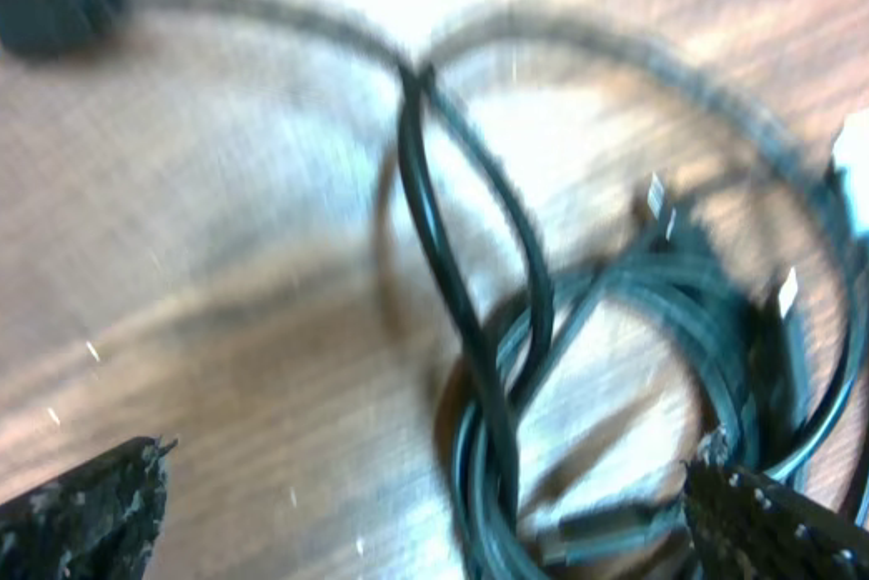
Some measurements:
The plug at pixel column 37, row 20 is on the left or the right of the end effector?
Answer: left
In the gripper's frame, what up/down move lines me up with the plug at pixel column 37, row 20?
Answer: up by 7.2 cm
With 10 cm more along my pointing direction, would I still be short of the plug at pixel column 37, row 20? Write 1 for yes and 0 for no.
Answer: 0
